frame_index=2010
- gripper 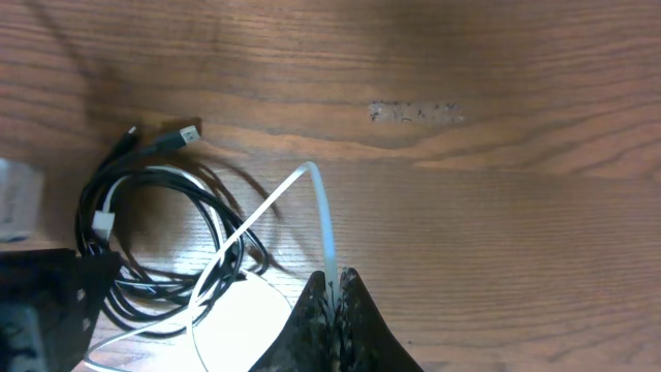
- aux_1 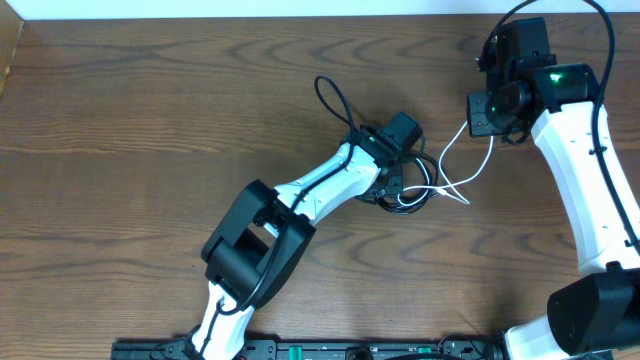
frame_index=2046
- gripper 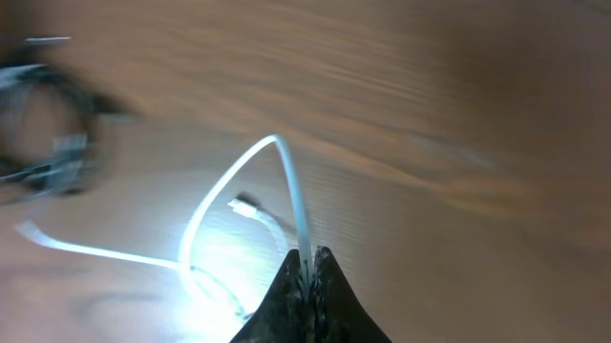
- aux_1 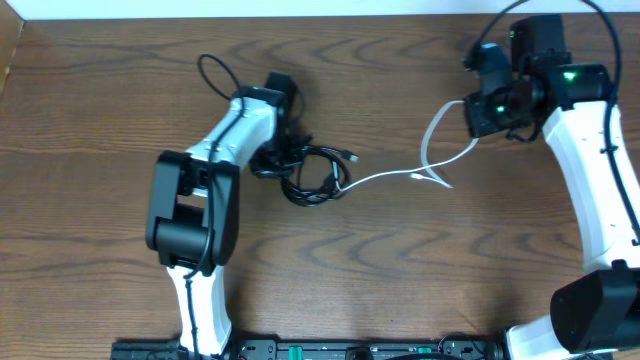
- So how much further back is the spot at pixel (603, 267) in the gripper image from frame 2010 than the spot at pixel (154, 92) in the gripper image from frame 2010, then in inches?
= 1.8
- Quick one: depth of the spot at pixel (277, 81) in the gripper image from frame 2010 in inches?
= 10.7
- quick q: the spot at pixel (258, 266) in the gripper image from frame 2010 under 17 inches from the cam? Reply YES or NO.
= YES
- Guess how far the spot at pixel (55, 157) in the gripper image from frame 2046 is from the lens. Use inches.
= 12.3
